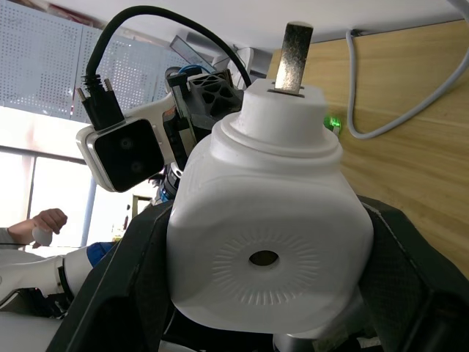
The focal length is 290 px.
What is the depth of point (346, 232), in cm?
7.3
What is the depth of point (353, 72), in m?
0.404
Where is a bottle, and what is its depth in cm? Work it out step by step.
Pixel: (271, 229)
Edges: (176, 197), (368, 216)
Span in pixels = sqrt((368 - 176)^2 + (216 - 197)^2) = 193 px
True span: about 5.0 cm
Distance = focal length * true span / span in pixels = 290 * 5.0 / 193 = 7.5 cm
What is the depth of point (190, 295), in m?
0.085
